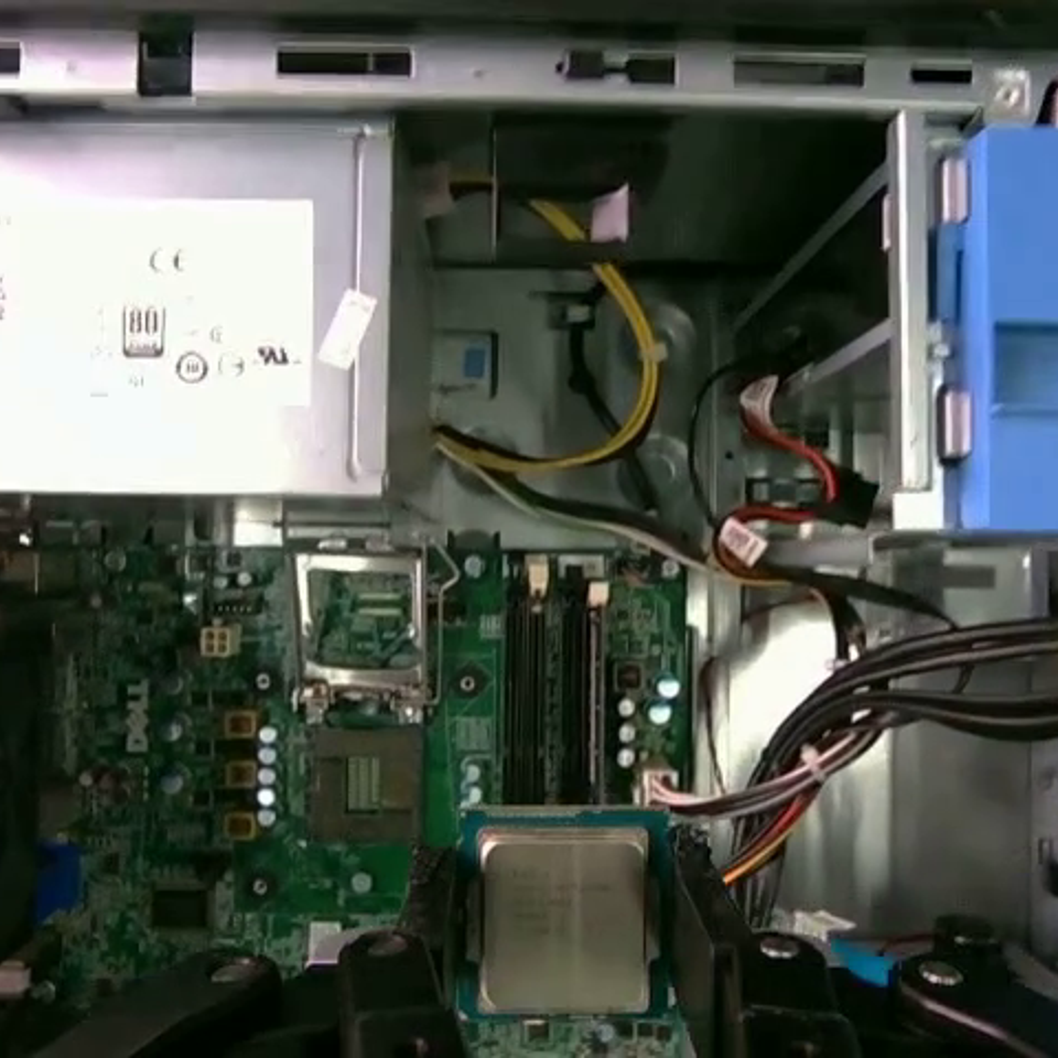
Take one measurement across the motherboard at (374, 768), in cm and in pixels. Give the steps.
True size ≈ 23.2 cm
Endpoints: (56, 779), (688, 758)
Size in pixels = √((688 − 56)² + (779 − 758)²) = 632 px
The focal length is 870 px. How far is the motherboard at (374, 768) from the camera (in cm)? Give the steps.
Distance from the camera = focal length × true size / size in pixels = 870 × 23.2 / 632 = 31.9 cm
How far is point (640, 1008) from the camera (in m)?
0.149
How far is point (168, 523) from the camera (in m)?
0.328
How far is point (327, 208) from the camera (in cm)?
18.2
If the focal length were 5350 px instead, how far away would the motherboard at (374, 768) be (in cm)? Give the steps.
Distance from the camera = focal length × true size / size in pixels = 5350 × 23.2 / 632 = 196.4 cm
